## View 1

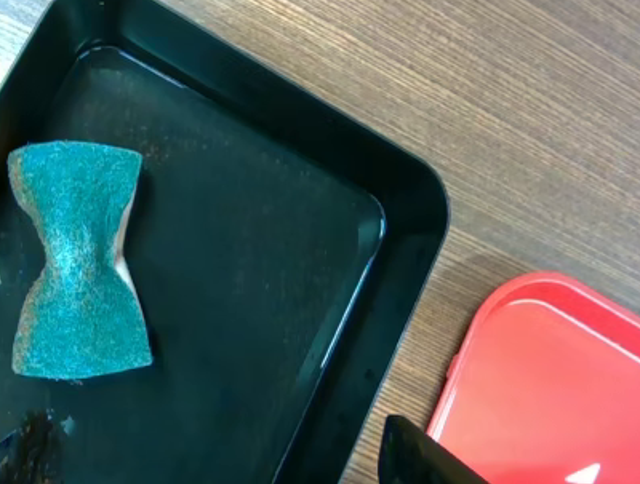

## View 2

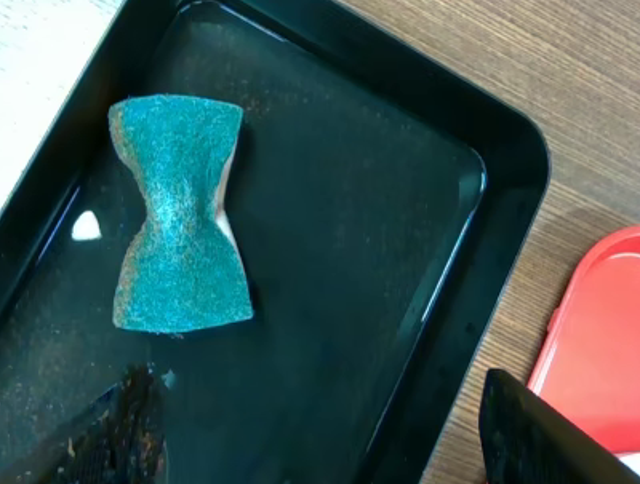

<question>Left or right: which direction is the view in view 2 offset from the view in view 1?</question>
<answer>left</answer>
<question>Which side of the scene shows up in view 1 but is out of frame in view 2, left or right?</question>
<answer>right</answer>
